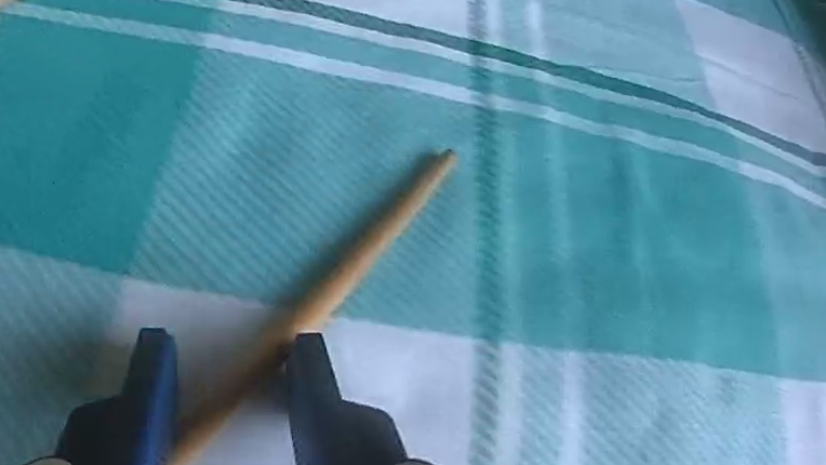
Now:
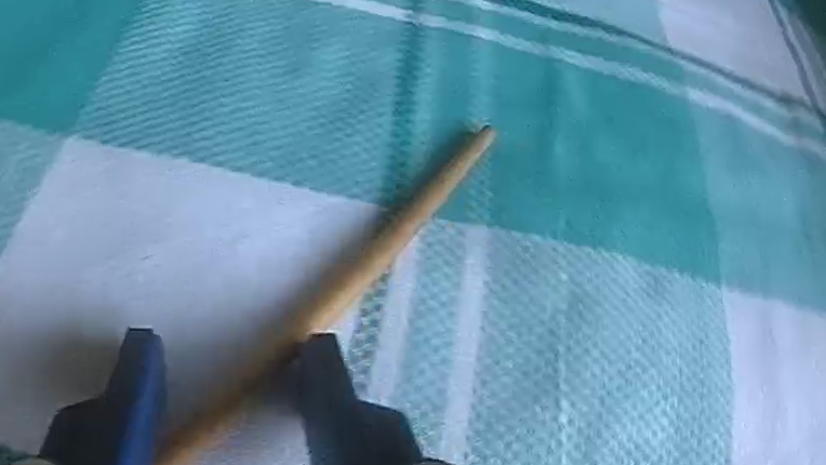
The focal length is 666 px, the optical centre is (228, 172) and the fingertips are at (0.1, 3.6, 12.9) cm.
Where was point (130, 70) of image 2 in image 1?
[188, 187]
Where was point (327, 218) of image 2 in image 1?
[428, 362]
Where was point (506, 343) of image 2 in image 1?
out of view
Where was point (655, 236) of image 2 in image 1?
[726, 335]
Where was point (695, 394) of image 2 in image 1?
out of view
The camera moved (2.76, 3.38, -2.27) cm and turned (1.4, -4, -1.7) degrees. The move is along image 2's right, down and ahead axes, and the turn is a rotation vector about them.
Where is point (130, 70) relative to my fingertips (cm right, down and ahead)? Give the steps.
In image 1: (188, 187)
Lens distortion: small
Corrected for the turn = (188, 187) rotated by (-1.4, 4, 1.7) degrees = (234, 203)
Disparity in y = 203 - 70 = 133 px
Pixels from centre = 203 - 172 = 31 px
Depth = (focal length * move down - pixels from centre * move ahead) / disparity = (666 * 3.38 - 31 * (-2.27)) / 133 = (2251.08 - (-70.37)) / 133 = 2321.45 / 133 = 17.5 cm
Right of the camera = (x - centre x) * depth / focal length = (130 - 228) * 17.5 / 666 = -2.6 cm
Down from the camera = (y - centre y) * depth / focal length = (70 - 172) * 17.5 / 666 = -2.7 cm
From the fingertips = (right, down, depth) - fingertips = (-2.6, -2.7, 17.5) - (0.1, 3.6, 12.9) = (-2.7, -6.3, 4.6) cm
Would the fingertips close on that exact spot? no
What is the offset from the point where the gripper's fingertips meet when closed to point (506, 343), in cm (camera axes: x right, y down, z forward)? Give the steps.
In image 1: out of view, so can't triangulate
Estimated depth: about 13.2 cm
Right of the camera: about 6.0 cm
Down from the camera: about 3.7 cm
From the fingertips = (right, down, depth) - fingertips = (6.0, 3.7, 13.2) - (0.1, 3.6, 12.9) = (5.9, 0.1, 0.3) cm
Would the fingertips close on that exact spot? no
